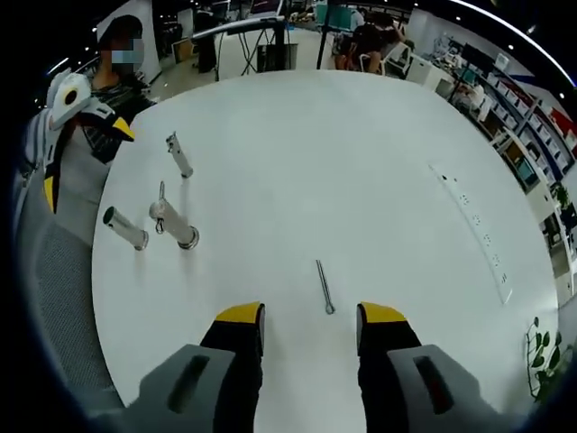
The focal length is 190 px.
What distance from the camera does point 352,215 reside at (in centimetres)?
20.5

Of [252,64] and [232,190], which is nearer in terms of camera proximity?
[232,190]

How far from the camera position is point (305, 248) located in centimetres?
18.3

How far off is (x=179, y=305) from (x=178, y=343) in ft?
0.128

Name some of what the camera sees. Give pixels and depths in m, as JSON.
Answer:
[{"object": "loose cotter pin", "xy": [325, 287], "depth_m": 0.165}]

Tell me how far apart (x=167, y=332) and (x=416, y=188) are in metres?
0.349

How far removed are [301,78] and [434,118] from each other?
38.3 centimetres

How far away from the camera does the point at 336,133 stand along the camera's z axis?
277 millimetres

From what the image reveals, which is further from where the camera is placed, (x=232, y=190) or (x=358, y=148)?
(x=358, y=148)

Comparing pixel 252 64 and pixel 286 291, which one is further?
pixel 252 64

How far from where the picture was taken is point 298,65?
1.490 m

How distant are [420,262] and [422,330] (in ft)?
0.257

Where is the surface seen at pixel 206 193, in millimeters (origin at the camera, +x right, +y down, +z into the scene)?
(-112, -32, 204)

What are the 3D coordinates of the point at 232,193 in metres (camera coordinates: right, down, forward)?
(-0.078, -0.031, 0.207)

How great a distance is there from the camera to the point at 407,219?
0.209 metres

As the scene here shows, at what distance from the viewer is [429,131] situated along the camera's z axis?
1.105ft

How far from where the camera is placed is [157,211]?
4.58 inches

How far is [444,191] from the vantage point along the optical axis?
0.243 m
